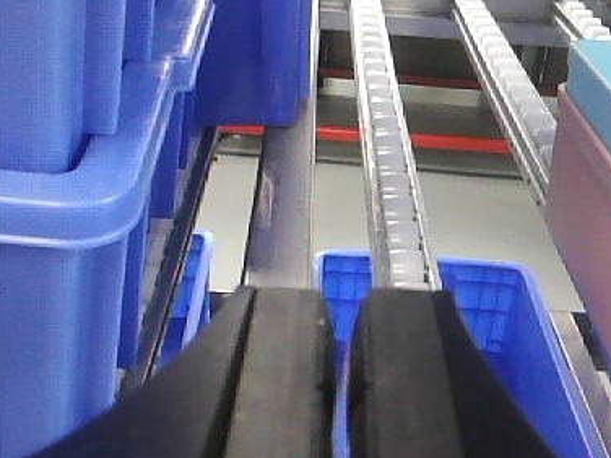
**Question:** How far away does the surface at [452, 444] sit from the point where this was shot? Measure in centimeters.
**Answer:** About 8.0 cm

**Question:** Need the camera-distance difference: the surface at [231, 65] minus the surface at [184, 450]. Measure in centimeters.
**Answer:** About 53.0 cm

**Question:** By how much does the camera's distance to the surface at [392, 234] exceed its distance to the surface at [489, 384]? Measure in centimeters.
**Answer:** About 44.5 cm

**Question:** Tell me if the surface at [17, 431] is beyond 10 cm from the camera.
**Answer:** Yes

**Question:** Let me check the distance from the surface at [184, 450] to the surface at [392, 234]. Measure in centimeters.
**Answer:** About 46.7 cm

**Question:** What's the depth to the surface at [368, 307]? Measure in centimeters.
**Answer:** About 10.6 cm

